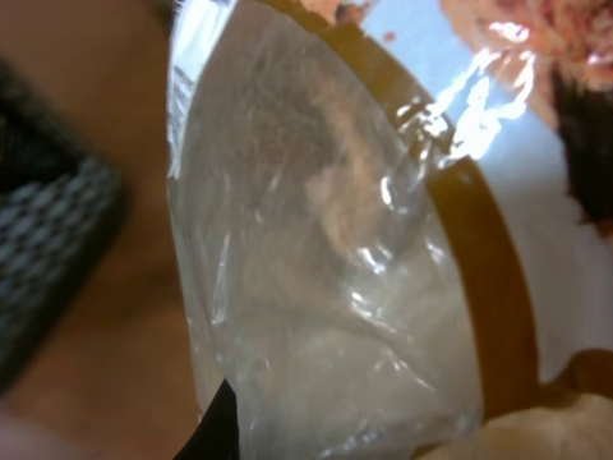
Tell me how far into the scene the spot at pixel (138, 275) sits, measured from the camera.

50.3 cm.

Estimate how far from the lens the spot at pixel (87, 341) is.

47.8 cm.

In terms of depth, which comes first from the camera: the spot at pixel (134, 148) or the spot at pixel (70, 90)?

The spot at pixel (134, 148).

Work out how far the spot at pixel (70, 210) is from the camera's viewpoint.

48.9 cm.

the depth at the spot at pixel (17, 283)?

45.6 cm.

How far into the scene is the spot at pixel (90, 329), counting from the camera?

48.7 cm.

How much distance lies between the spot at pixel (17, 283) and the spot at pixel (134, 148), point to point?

27.2 cm.

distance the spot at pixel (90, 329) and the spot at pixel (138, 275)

8.5 cm.

